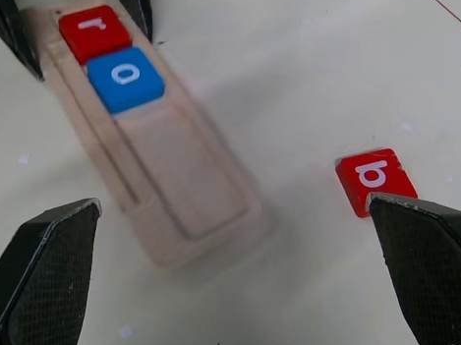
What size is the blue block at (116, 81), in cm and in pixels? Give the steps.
Physical size: about 3.4 cm
Endpoints: (95, 90), (153, 68)
Size in the image = sqrt((153 - 95)^2 + (90 - 68)^2) = 62 px
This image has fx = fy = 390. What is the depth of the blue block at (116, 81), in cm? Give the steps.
Depth = focal length * physical size / size in the image = 390 * 3.4 / 62 = 21.4 cm
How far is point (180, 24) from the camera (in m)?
0.24
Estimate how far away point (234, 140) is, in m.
0.21
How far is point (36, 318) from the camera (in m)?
0.06
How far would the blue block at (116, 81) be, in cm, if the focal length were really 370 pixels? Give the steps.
Depth = focal length * physical size / size in the image = 370 * 3.4 / 62 = 20.3 cm
